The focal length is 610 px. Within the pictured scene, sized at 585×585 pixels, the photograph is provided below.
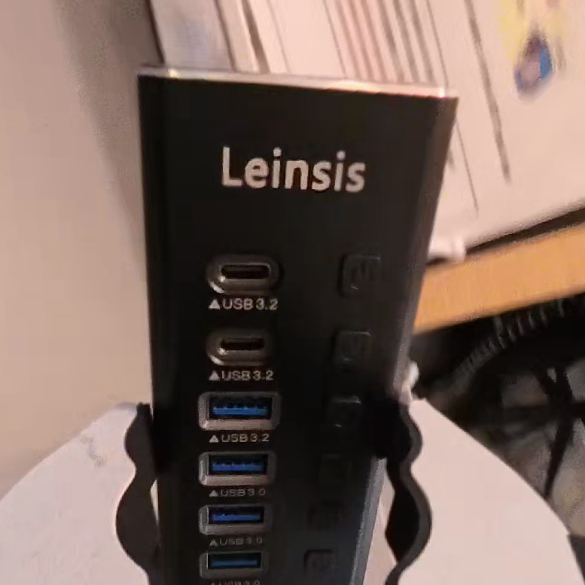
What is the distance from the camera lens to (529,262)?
13.29 inches

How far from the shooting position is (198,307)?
0.359 ft

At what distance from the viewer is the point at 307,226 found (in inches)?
4.24

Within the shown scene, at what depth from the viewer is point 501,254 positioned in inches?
13.37

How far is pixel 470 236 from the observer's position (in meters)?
0.34

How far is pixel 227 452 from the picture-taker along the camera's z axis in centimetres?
11.8
